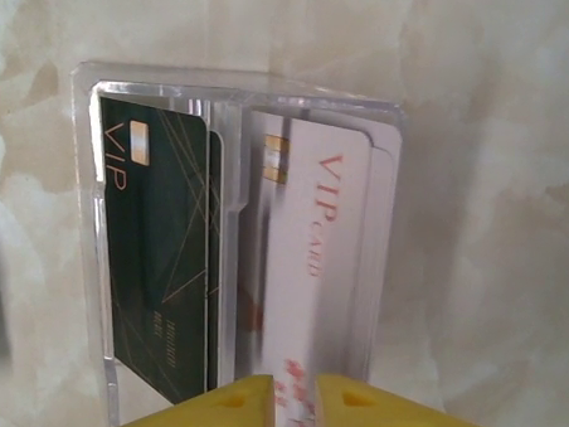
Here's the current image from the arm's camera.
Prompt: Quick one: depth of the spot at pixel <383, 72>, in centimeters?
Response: Depth: 15.9 cm.

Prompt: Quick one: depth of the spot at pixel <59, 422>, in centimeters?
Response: Depth: 18.9 cm.

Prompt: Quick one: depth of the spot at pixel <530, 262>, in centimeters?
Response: Depth: 18.6 cm.

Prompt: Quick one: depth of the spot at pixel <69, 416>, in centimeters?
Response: Depth: 18.9 cm.

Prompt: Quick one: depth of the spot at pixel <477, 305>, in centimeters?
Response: Depth: 19.0 cm.

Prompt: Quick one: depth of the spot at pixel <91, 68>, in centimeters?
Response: Depth: 15.0 cm.

